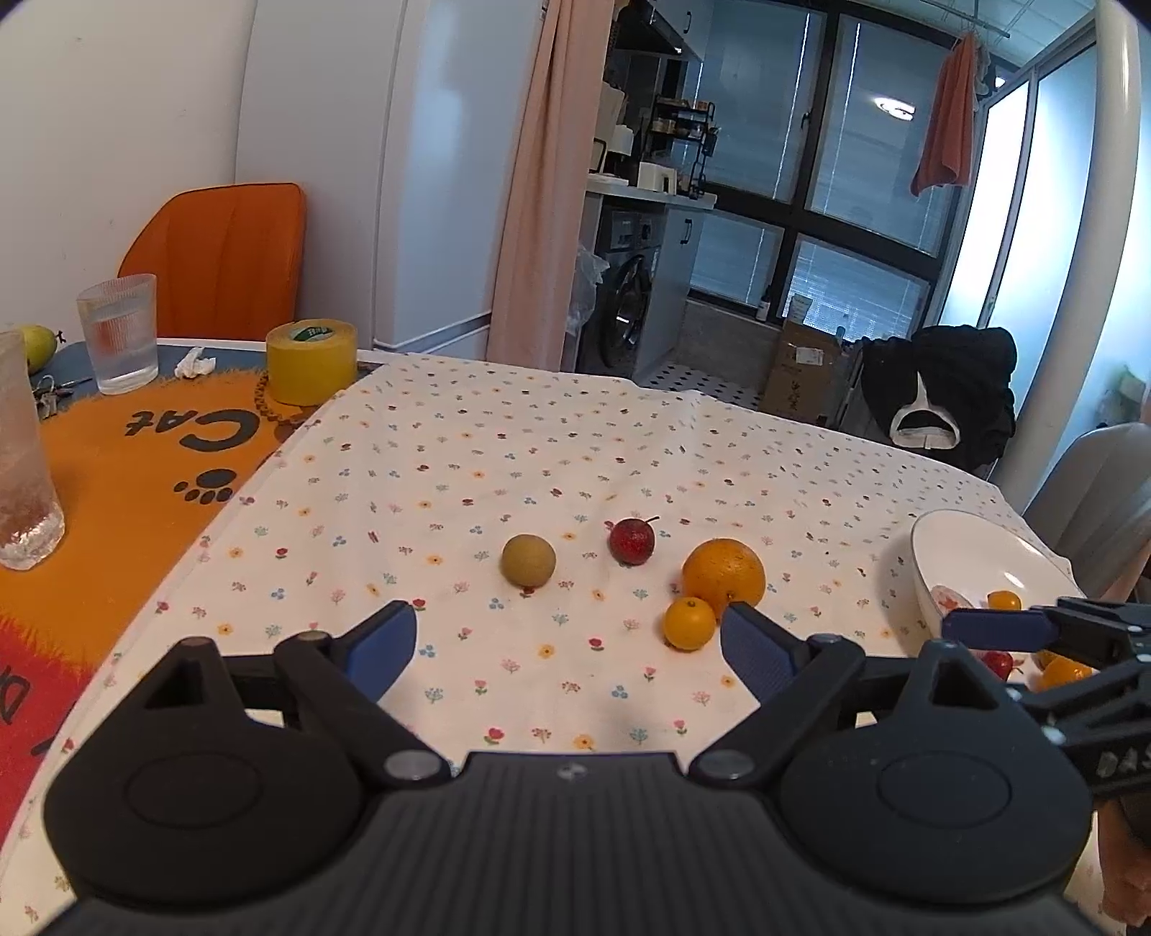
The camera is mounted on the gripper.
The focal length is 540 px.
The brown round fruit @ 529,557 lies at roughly 10.3 inches from the camera.
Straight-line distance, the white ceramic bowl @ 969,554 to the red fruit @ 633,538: 10.8 inches.
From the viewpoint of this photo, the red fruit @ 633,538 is 11.5 inches away.
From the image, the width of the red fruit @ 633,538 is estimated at 1.0 inches.
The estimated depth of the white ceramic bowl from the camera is 12.7 inches.
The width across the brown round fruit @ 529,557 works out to 1.1 inches.
